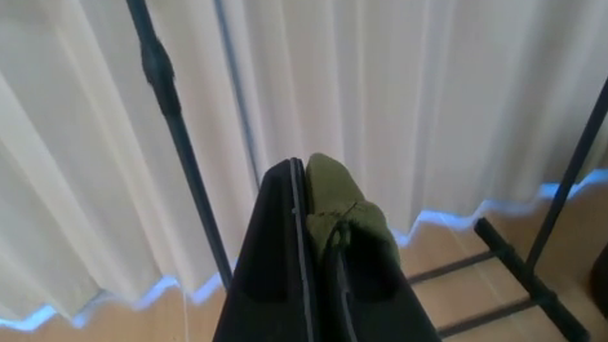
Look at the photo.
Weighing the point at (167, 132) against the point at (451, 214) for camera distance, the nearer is the point at (167, 132).
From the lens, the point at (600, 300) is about 105.3 centimeters away.
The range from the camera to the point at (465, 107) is 103.2 centimeters.
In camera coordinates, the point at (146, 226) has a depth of 103.5 centimeters.
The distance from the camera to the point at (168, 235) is 101.0 centimeters.
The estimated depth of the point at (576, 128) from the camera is 117.8 centimeters.
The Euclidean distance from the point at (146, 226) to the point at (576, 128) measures 116.6 centimeters.
